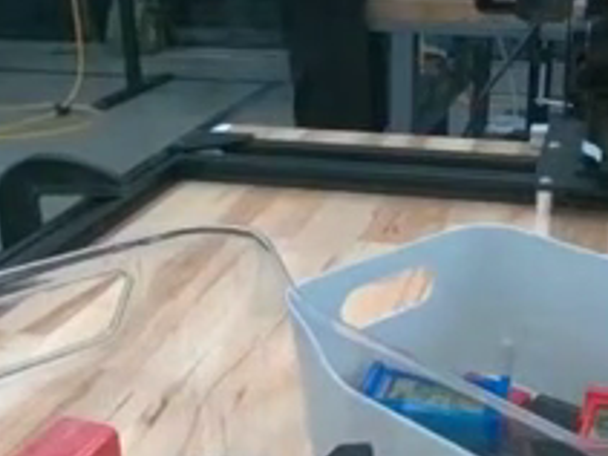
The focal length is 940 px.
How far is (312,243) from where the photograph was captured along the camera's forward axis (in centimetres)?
69.3

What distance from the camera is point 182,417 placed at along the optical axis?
458 millimetres

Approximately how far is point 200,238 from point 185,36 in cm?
528.3

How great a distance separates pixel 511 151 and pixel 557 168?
129 millimetres

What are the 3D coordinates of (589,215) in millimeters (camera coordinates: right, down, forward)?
(229, -10, 735)

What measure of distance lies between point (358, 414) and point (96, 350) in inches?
8.84

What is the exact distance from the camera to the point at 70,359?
1.714ft

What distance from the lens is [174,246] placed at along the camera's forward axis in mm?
689

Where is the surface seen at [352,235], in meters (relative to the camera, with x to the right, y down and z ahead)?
(0.038, 0.007, 0.704)

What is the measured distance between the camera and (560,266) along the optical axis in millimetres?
439

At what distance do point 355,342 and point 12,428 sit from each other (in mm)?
173

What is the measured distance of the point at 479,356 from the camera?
0.468 m

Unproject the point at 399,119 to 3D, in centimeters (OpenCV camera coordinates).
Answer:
(24.7, -27.1, 240.7)

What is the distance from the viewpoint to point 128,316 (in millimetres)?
575

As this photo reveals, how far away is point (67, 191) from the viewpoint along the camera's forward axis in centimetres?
74.9

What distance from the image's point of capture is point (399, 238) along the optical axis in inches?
27.36
